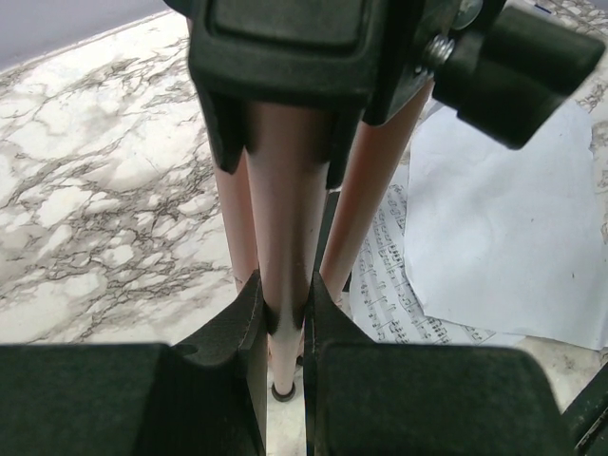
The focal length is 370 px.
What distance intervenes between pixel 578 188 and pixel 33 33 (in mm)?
726

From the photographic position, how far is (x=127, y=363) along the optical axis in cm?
3.2

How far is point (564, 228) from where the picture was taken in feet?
1.29

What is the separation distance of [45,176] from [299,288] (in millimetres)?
435

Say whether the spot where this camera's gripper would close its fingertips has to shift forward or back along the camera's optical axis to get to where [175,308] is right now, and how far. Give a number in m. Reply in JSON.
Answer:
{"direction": "forward", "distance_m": 0.198}

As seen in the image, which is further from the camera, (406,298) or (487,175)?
(487,175)

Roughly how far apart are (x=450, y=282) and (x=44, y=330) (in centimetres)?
38.1

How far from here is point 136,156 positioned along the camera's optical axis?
0.43 metres

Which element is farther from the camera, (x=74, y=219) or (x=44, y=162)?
(x=44, y=162)

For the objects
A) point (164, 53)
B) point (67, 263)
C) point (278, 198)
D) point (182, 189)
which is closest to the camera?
point (278, 198)

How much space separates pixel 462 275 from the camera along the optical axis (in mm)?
365

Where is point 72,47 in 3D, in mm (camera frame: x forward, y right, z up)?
(527, -336, 266)

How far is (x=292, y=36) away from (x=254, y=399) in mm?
63

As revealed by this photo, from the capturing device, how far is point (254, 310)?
0.336 ft

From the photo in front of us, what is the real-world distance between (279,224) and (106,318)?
0.33 m

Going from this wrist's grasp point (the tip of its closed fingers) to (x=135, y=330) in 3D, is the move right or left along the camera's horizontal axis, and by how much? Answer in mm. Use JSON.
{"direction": "left", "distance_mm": 149}

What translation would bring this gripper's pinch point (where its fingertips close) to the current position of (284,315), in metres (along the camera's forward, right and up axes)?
(-0.032, 0.000, -0.007)

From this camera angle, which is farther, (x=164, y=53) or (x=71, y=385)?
(x=164, y=53)

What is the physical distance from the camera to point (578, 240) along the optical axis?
1.273 ft

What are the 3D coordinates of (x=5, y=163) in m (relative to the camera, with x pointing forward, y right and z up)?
(0.423, -0.347, 0.079)

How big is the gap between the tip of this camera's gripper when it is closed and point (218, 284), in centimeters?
22.7

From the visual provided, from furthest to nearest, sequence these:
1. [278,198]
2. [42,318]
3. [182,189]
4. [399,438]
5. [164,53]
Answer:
[164,53]
[182,189]
[42,318]
[278,198]
[399,438]

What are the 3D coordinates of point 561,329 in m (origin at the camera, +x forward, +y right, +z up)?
(0.343, 0.237, -0.090)

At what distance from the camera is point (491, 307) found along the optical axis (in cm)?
35.2

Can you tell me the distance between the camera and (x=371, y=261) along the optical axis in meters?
0.34

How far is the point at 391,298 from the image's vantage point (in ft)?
1.12
